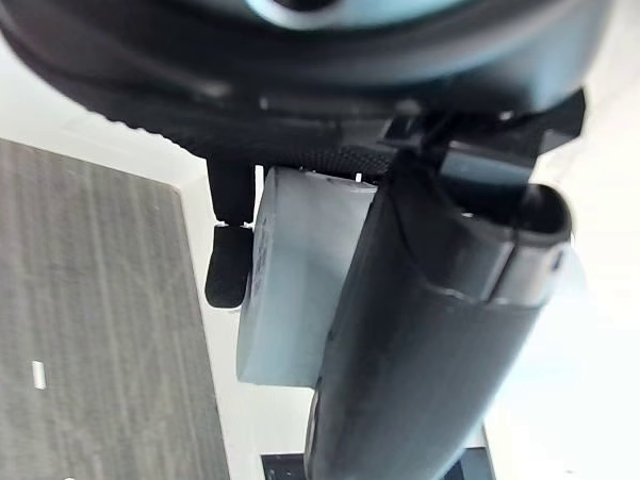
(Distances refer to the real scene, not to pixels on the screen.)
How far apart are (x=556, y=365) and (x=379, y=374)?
0.228 ft

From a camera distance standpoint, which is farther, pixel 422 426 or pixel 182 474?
pixel 182 474

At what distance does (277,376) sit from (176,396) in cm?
96.9

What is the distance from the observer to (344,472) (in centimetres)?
7.1

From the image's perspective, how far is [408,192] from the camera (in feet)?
0.174

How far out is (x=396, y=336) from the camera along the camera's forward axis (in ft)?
0.182

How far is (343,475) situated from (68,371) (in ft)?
2.808

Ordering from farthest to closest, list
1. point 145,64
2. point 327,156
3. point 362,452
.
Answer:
point 327,156, point 362,452, point 145,64

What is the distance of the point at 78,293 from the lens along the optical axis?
2.511 feet

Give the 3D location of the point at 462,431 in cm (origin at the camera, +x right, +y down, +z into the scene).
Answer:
(2.8, 3.8, 6.2)

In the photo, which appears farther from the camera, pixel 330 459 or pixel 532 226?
pixel 330 459

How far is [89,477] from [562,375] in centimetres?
91.8

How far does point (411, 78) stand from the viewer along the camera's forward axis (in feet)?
0.147

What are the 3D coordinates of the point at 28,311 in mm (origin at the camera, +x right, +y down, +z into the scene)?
(-583, 144, 674)

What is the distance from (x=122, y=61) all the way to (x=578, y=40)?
6.1 cm

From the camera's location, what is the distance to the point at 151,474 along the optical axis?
2.572 feet

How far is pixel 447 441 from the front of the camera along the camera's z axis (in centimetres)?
6.3

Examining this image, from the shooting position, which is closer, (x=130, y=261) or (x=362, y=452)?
(x=362, y=452)

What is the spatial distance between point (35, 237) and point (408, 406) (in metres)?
0.911

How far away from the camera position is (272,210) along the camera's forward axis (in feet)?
0.297

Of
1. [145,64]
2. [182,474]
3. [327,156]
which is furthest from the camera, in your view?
[182,474]

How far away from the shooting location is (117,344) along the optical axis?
2.639 ft

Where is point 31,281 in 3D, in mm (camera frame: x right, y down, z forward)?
(-592, 86, 695)
